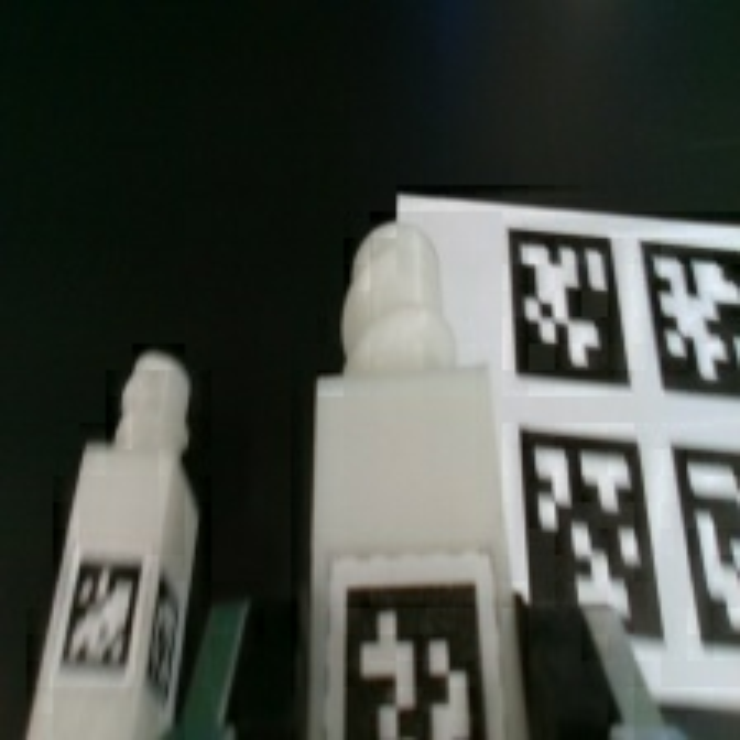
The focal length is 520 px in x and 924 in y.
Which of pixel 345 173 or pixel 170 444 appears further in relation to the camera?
pixel 345 173

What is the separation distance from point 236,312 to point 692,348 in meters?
0.198

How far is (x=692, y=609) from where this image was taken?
189 millimetres

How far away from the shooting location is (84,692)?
0.149 metres

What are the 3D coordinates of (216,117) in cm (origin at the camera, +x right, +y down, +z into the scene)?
(-8.1, -7.1, 26.8)

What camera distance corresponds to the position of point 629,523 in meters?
0.199

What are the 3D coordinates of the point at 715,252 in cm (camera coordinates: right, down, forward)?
(15.8, -2.9, 24.4)

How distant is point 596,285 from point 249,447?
15.7cm

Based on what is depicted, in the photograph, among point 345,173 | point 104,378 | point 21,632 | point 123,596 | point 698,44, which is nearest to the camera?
point 123,596

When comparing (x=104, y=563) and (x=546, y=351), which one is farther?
(x=546, y=351)

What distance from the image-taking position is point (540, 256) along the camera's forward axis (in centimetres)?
24.1

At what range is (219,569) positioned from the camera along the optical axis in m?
0.192

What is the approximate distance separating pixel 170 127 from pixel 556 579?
0.709 ft

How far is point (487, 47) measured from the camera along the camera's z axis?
290 millimetres

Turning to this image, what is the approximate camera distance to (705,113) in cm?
27.5

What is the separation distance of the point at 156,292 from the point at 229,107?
0.237 feet

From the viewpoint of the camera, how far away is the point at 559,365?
22.2 cm

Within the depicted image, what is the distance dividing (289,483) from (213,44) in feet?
0.524

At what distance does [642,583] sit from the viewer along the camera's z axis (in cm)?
19.2

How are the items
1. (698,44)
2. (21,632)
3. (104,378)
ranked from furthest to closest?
1. (698,44)
2. (104,378)
3. (21,632)

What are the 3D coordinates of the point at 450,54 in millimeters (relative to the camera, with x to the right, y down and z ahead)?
(42, -96, 287)

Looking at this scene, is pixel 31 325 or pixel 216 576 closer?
pixel 216 576

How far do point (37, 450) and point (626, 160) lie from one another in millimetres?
275
